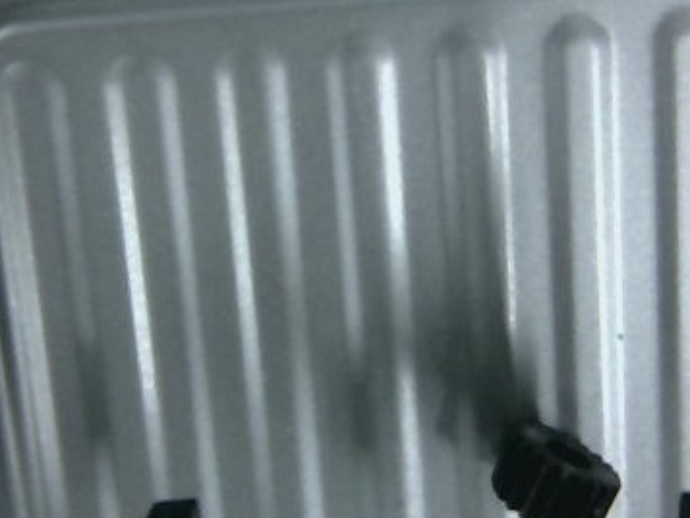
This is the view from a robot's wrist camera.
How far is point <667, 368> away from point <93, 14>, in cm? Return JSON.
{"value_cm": 13.0}
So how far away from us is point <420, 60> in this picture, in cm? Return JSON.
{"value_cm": 16.6}
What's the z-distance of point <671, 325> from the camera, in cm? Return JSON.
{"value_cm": 17.7}
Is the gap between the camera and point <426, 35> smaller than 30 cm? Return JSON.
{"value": true}
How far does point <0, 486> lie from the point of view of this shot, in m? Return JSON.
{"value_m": 0.184}
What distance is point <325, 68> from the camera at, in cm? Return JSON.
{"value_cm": 16.6}
